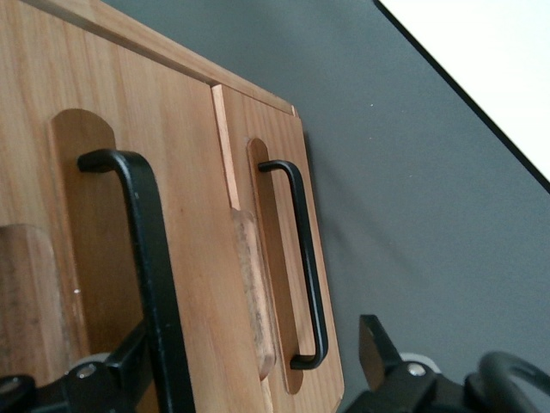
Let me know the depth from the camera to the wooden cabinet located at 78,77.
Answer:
14.5 cm.
